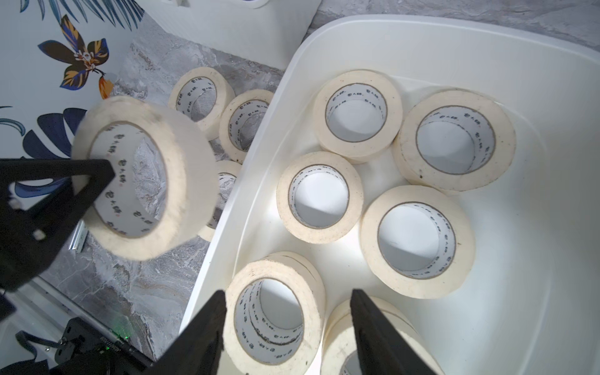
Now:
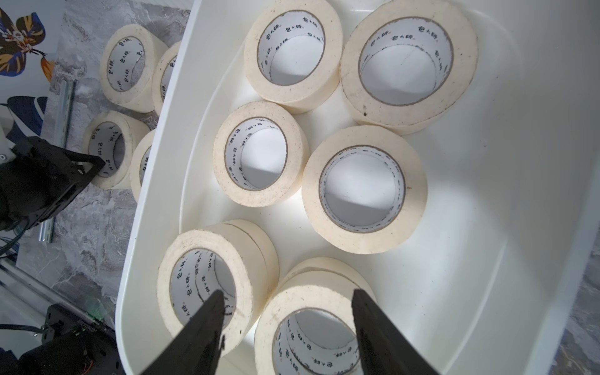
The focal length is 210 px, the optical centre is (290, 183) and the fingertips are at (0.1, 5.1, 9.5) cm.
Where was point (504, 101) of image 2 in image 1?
[534, 181]
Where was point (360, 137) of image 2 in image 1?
[416, 195]
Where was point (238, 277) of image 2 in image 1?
[307, 309]
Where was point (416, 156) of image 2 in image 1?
[464, 217]
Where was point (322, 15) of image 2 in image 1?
[385, 92]
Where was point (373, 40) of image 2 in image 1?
[427, 117]
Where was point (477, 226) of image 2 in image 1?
[515, 282]
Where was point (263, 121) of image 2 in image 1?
[325, 168]
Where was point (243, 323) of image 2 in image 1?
[310, 354]
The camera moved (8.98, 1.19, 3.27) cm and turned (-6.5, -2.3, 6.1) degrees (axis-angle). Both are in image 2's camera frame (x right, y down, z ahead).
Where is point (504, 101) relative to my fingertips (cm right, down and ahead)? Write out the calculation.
Match in image 1: (534, 181)
Lens distortion: small
Without the rotation = (534, 181) rotated by (6.5, 2.3, -6.1) degrees = (556, 128)
Parallax in x = 556 - 504 = 52 px
Pixels from centre = 556 - 290 = 266 px
Depth = (focal length × move right - pixels from centre × move ahead) / parallax = (210 × 8.98 - 266 × 3.27) / 52 = (1885.8 - 869.82) / 52 = 1015.98 / 52 = 19.5 cm
Right of the camera ≈ 20.0 cm
Down from the camera ≈ -7.1 cm
From the fingertips = (right, down, depth) - fingertips = (20.0, -7.1, 19.5) - (0.1, 5.1, 9.5) = (19.9, -12.2, 10.0) cm
Between the fingers? no
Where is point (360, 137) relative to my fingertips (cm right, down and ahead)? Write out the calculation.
Match in image 1: (416, 195)
Lens distortion: small
Without the rotation = (416, 195) rotated by (6.5, 2.3, -6.1) degrees = (428, 157)
Parallax in x = 428 - 360 = 68 px
Pixels from centre = 428 - 290 = 138 px
Depth = (focal length × move right - pixels from centre × move ahead) / parallax = (210 × 8.98 - 138 × 3.27) / 68 = (1885.8 - 451.26) / 68 = 1434.54 / 68 = 21.1 cm
Right of the camera ≈ 7.1 cm
Down from the camera ≈ -4.3 cm
From the fingertips = (right, down, depth) - fingertips = (7.1, -4.3, 21.1) - (0.1, 5.1, 9.5) = (7.0, -9.4, 11.6) cm
Between the fingers? no
